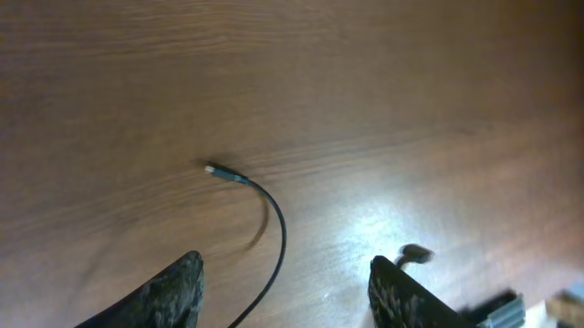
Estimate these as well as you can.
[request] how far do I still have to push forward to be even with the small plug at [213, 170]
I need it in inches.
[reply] About 9.3 in, forward only.
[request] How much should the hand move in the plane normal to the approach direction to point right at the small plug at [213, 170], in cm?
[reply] It's 9.3 cm left and 8.7 cm down.
